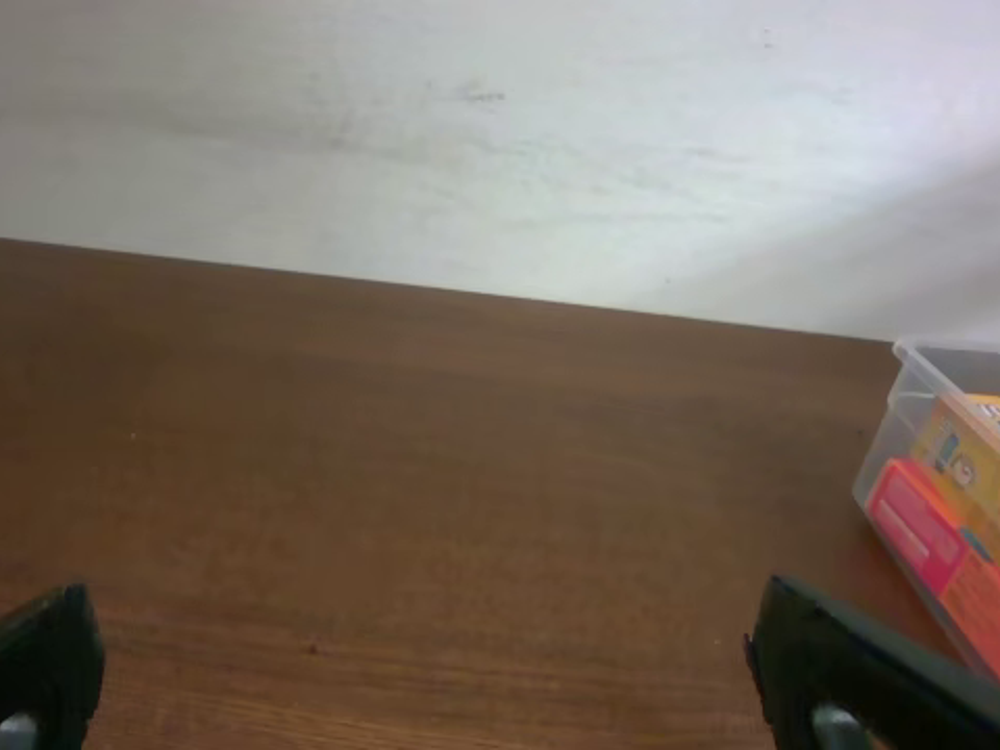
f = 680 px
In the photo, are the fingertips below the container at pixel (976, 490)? yes
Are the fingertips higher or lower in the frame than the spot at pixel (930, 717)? higher
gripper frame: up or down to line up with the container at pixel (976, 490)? down
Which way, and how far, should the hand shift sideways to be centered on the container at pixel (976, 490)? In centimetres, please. 26.0 centimetres right
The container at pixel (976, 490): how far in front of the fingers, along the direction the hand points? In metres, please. 0.195 metres
